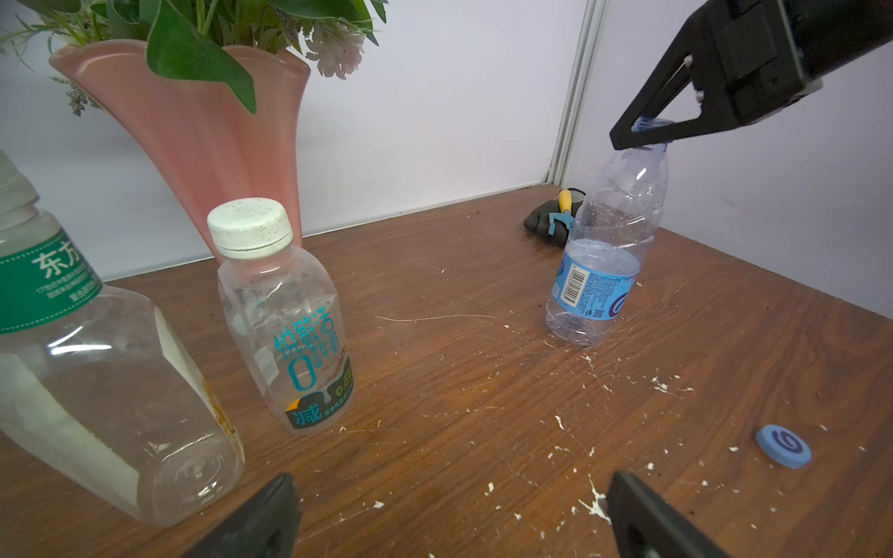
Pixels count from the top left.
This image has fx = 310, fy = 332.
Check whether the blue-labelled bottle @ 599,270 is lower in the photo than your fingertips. No.
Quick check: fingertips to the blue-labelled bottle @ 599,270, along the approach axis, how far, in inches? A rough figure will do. Measured along the approach axis, the fingertips are short of the blue-labelled bottle @ 599,270 by 8 in.
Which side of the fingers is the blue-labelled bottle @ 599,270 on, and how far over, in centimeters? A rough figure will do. To line the gripper up with the blue-labelled bottle @ 599,270, it needs to move 14 cm to the right.
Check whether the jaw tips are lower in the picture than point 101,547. No.
